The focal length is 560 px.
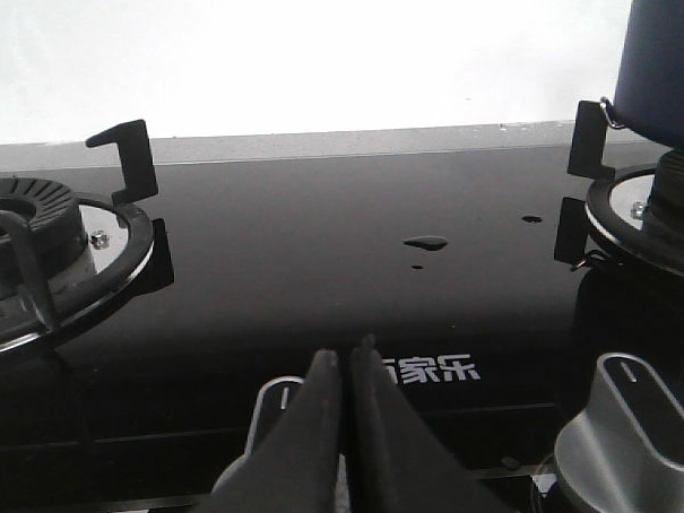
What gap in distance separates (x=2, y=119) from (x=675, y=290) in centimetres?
55.9

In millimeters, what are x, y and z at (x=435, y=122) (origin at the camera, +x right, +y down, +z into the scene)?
(94, -134, 553)

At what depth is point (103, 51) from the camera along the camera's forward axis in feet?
1.64

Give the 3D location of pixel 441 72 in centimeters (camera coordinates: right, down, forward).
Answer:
(9.6, -17.7, 53.0)

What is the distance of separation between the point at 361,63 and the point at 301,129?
85 mm

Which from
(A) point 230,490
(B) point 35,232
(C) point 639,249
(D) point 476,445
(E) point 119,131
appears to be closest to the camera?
(A) point 230,490

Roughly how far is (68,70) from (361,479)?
1.731 ft

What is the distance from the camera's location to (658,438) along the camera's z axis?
0.14m

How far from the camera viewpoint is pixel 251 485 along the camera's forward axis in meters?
0.07

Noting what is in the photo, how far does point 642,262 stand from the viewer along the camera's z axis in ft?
0.97

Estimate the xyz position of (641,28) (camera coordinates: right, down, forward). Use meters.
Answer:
(0.151, -0.115, 0.277)

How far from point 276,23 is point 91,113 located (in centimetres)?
19.4

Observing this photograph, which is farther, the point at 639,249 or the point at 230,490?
the point at 639,249

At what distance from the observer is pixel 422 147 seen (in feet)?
1.61

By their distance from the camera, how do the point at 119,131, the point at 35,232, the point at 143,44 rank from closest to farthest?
the point at 35,232 → the point at 119,131 → the point at 143,44

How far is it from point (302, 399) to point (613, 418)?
0.10m

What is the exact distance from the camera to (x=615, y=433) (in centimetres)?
14.9

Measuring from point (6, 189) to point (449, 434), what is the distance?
28.9 centimetres

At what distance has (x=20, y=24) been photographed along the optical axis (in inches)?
19.05

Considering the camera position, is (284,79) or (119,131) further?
(284,79)

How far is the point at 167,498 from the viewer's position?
0.18m

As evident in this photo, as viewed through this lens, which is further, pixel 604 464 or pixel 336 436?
pixel 604 464

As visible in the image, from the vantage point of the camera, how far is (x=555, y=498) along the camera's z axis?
6.84 inches
